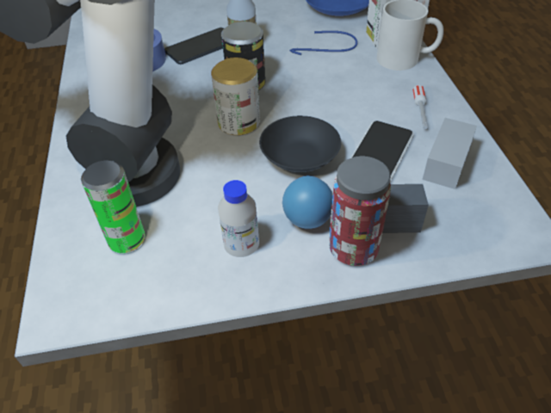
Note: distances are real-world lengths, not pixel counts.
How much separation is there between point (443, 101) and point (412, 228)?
0.323 meters

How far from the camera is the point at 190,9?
1.204m

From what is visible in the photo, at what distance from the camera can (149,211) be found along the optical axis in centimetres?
78.5

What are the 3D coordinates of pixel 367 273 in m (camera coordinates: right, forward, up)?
(0.122, 0.699, -0.089)

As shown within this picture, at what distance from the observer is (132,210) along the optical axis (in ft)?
2.259

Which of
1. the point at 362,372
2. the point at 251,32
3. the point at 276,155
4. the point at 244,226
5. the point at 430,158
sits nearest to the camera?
the point at 244,226

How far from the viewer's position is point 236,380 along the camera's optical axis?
1.555 metres

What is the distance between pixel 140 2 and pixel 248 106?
11.95 inches

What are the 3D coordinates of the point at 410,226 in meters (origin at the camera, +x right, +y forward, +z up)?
(0.189, 0.734, -0.028)

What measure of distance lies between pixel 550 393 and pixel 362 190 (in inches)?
49.83

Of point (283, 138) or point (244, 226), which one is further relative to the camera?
point (283, 138)

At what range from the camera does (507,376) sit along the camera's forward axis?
5.061 ft

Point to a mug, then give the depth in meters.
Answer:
(404,34), 0.962 meters

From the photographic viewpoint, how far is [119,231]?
0.693m

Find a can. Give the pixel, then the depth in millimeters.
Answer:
(114, 206), 658 millimeters

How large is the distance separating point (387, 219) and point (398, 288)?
9.8cm

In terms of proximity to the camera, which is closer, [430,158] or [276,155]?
[430,158]

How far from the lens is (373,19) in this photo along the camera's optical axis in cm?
105.7

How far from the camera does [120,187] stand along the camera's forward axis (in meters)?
0.649
